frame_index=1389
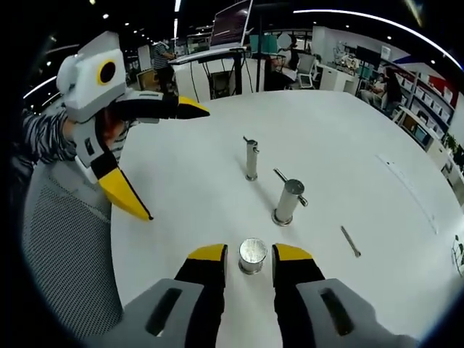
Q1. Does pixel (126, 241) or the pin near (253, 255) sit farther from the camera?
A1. pixel (126, 241)

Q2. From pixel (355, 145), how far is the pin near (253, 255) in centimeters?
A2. 36.2

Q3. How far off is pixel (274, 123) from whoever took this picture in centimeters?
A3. 34.4

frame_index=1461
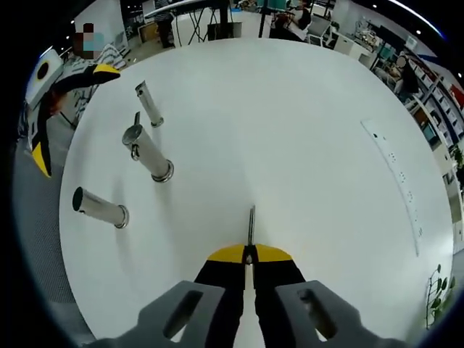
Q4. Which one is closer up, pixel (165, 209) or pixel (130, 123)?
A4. pixel (165, 209)

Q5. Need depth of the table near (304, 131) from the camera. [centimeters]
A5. 17.9

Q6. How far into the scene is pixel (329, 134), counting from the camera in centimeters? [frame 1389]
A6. 32.1

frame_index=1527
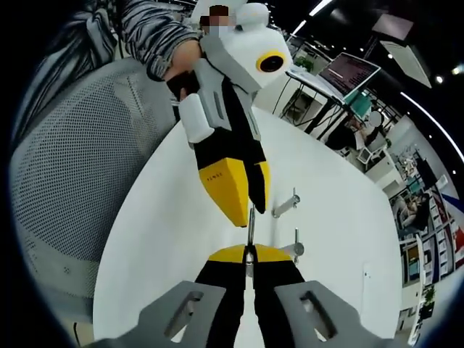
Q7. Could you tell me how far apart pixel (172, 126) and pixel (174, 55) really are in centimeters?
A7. 21.2

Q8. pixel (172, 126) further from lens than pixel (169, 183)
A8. yes

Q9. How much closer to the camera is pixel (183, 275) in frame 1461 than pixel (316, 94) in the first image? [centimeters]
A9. 44.7

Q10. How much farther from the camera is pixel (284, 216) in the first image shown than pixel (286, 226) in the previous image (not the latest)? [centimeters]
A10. 3.3

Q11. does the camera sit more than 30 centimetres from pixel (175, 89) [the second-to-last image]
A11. no

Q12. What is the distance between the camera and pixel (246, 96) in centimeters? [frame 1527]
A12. 15.2

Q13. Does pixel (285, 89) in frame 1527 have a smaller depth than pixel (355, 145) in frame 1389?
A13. no

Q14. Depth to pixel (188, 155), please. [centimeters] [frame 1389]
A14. 26.7

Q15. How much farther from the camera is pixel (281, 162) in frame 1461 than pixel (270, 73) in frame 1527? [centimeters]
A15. 3.8

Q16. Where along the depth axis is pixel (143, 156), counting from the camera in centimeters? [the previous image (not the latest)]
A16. 10.3

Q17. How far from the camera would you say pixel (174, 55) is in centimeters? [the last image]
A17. 10.3

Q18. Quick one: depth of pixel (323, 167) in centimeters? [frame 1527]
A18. 43.8

